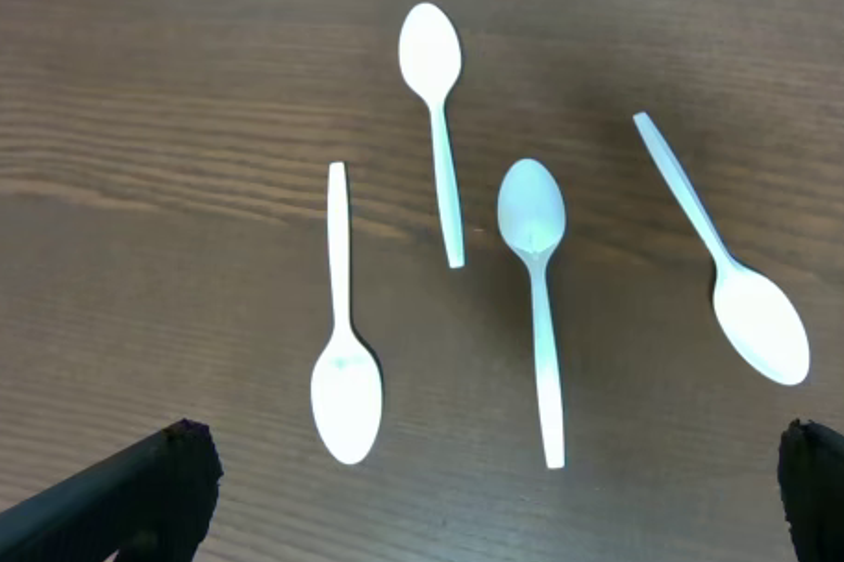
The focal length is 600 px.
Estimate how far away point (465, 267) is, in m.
0.333
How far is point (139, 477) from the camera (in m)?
0.077
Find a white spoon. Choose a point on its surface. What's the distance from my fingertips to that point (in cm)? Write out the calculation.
Where the fingertips would meet: pixel (484, 455), depth: about 9.5 cm
White spoon: pixel (345, 381), depth: about 31.7 cm
Forward = object depth - fingertip depth = 31.7 - 9.5 = 22.2 cm
Right of the fingertips: about -7.6 cm
Down from the fingertips: about 4.0 cm
Distance = sqrt(forward^2 + right^2 + down^2) = sqrt(22.2^2 + (-7.6)^2 + 4.0^2) = 23.8 cm
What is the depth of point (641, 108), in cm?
35.5
